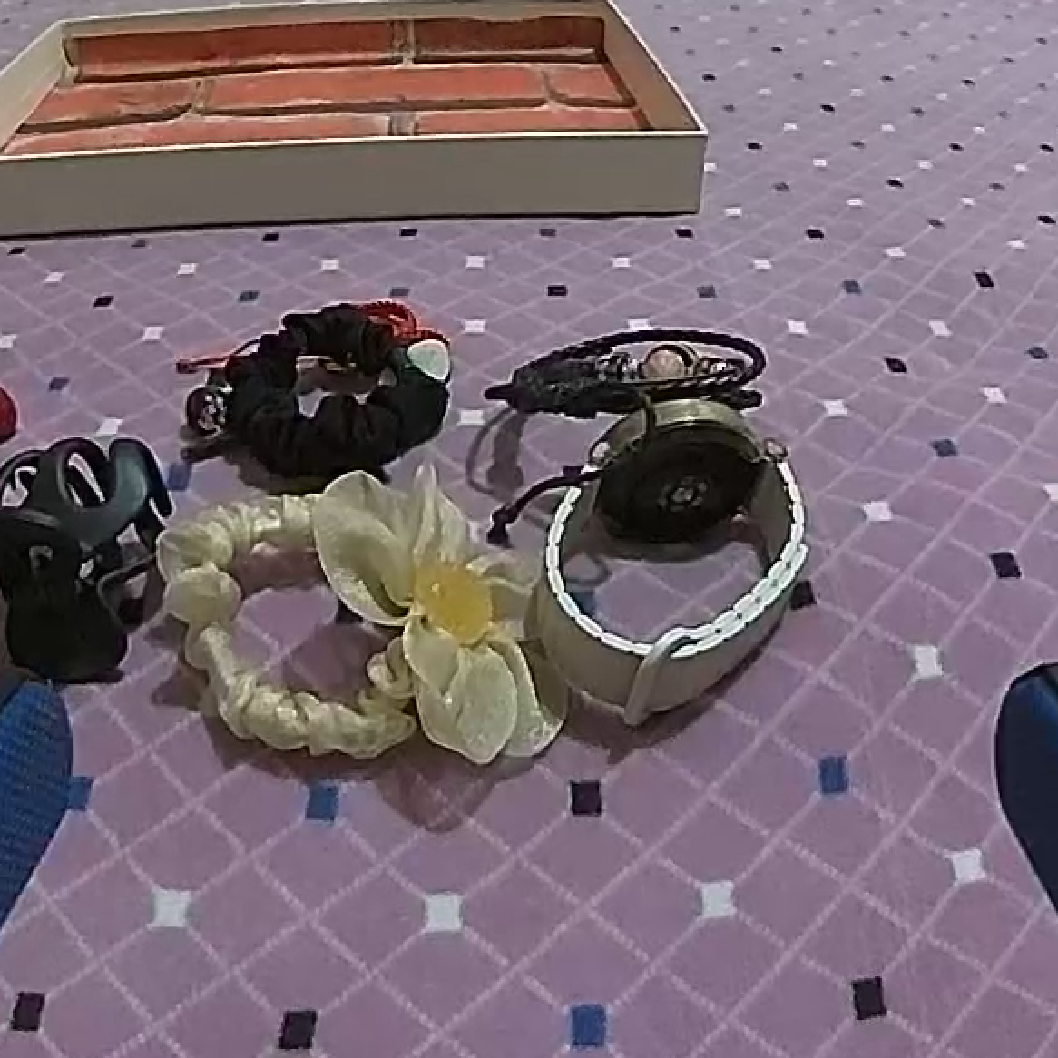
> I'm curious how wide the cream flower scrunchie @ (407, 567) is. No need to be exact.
roughly 7 centimeters
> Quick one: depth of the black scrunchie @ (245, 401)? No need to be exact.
roughly 30 centimeters
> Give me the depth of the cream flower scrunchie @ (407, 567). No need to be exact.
roughly 23 centimeters
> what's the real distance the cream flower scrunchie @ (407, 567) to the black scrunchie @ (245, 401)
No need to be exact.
roughly 9 centimeters
